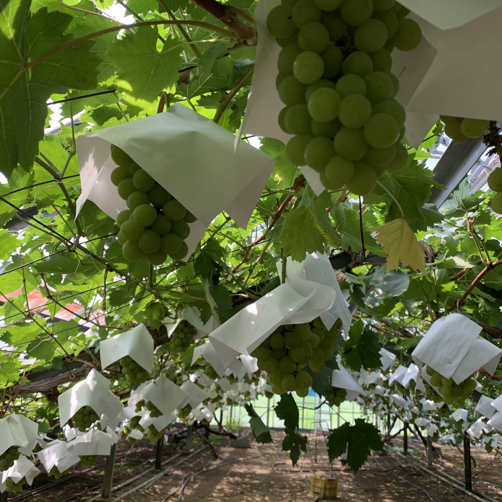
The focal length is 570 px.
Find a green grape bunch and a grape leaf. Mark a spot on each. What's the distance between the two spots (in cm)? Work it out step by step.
Green grape bunch: pixel (148, 214), depth ≈ 76.4 cm
Grape leaf: pixel (145, 64), depth ≈ 94.4 cm
Gap in the image plane ≈ 26.3 cm
Depth gap = 94.4 − 76.4 = 18.0 cm
Distance = √(gap in the image plane² + depth gap²) = √(26.3² + 18.0²) = 31.9 cm
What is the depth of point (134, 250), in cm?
77.3
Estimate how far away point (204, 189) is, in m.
0.721
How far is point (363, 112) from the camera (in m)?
0.581
